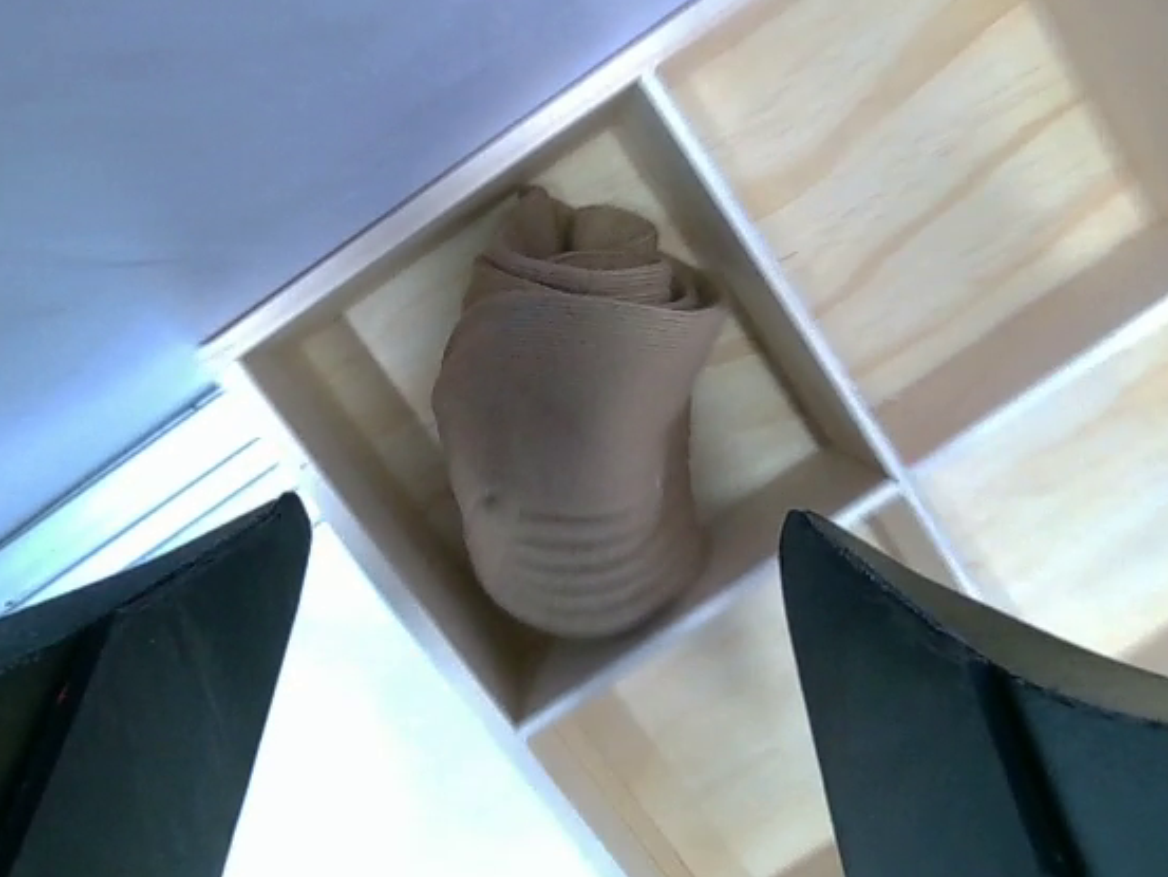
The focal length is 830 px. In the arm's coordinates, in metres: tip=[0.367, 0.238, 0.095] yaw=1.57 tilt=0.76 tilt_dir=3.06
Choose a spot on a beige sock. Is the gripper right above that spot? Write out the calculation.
Beige sock: at (581, 341)
Where the gripper would land: (539, 494)
Error right in the picture ≈ 0.008 m
Error up in the picture ≈ 0.033 m
Picture right, in the arm's axes = (cos(yaw), sin(yaw)) = (cos(1.57), sin(1.57)) = (0.001, 1.000)
Picture up, in the arm's axes = (-sin(yaw), cos(yaw)) = (-1.000, 0.001)
Move = error right × picture right + error up × picture up = 0.008 × (0.001, 1.000) + 0.033 × (-1.000, 0.001) = (-0.033, 0.008) m
New position = tip + move = (0.367, 0.238) + (-0.033, 0.008) = (0.334, 0.246) m
Length of the move = √((-0.033)² + 0.008²) = 0.034 m
Lined up (within 0.02 m)? 0.034 ≥ 0.02, so no
